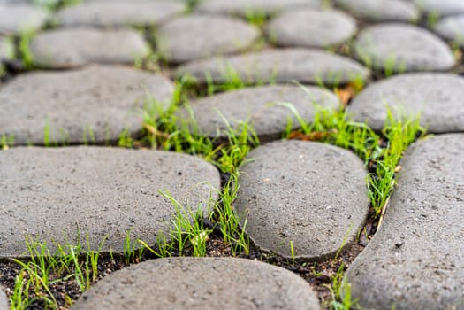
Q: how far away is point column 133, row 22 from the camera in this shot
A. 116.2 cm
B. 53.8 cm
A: A.
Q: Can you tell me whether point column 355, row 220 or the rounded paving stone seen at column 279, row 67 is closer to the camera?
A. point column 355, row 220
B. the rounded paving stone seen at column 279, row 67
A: A.
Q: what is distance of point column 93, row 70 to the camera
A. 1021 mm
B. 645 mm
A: A.
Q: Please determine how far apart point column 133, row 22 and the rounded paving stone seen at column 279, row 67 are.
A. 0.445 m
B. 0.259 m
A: B.
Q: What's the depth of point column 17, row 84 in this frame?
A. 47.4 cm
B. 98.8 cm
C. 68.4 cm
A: B.
